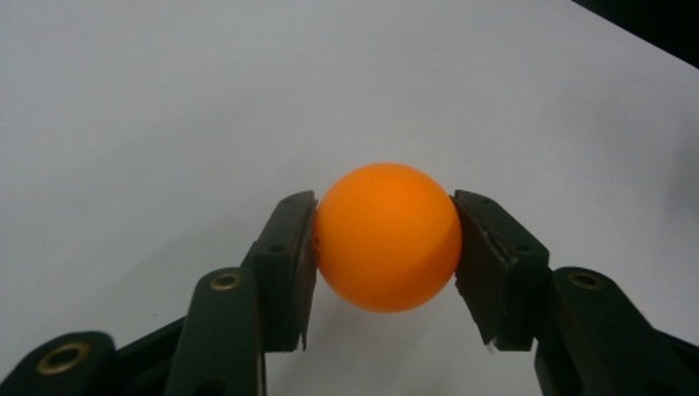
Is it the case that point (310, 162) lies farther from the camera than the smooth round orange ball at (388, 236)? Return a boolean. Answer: true
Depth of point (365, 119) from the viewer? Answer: 20.2 cm
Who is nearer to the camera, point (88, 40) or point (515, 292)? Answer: point (515, 292)
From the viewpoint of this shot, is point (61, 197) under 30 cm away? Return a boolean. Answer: true
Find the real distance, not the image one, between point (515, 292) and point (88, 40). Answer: 23.4 cm
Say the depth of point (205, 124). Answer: 17.6 cm
